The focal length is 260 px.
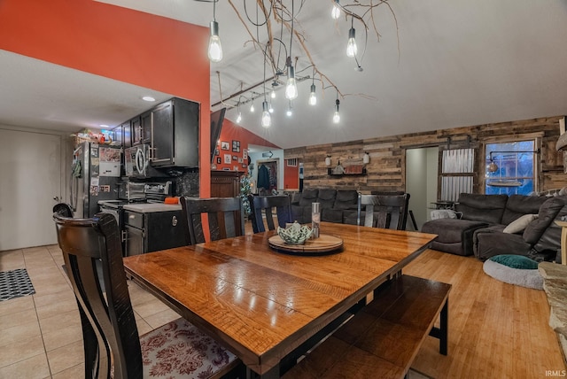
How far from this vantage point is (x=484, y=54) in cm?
356

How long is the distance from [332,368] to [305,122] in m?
6.21

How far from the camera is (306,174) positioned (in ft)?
26.6

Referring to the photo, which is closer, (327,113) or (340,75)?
(340,75)

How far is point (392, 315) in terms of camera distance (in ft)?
4.44

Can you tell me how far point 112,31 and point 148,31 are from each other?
361 mm

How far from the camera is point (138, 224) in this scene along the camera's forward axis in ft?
9.34

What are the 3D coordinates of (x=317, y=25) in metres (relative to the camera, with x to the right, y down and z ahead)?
(0.47, -2.28, 3.55)

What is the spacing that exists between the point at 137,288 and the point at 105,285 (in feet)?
8.75

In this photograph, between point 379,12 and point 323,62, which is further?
point 323,62

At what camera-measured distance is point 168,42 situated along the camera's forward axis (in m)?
2.90

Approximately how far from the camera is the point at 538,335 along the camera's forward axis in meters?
1.95

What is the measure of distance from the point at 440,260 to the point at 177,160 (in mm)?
3977

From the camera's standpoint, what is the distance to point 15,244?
4461 millimetres

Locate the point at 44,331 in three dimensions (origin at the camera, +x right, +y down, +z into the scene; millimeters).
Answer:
(-1869, 1113, 2004)

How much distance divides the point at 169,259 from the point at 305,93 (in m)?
4.93

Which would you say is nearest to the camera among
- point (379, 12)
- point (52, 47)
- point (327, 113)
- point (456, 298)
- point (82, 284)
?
point (82, 284)

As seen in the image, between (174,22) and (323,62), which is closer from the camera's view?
(174,22)

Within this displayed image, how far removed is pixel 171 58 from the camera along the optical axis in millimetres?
2941

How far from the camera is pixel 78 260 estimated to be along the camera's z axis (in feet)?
2.52

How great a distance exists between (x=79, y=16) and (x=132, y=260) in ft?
7.96

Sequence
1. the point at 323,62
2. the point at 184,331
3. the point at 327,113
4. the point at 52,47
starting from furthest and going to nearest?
the point at 327,113, the point at 323,62, the point at 52,47, the point at 184,331

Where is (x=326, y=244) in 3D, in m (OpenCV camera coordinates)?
(0.24, 0.30, 1.40)
